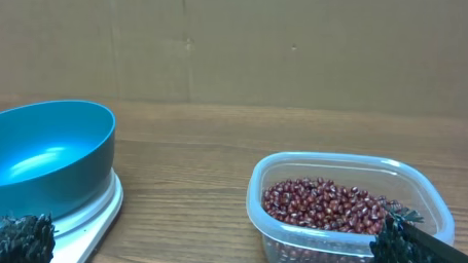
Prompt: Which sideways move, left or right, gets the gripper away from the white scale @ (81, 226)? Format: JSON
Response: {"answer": "right"}

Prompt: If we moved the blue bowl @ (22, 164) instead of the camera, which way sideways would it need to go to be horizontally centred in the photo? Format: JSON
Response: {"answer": "right"}

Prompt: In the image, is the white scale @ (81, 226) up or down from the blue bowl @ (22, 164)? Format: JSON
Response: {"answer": "down"}

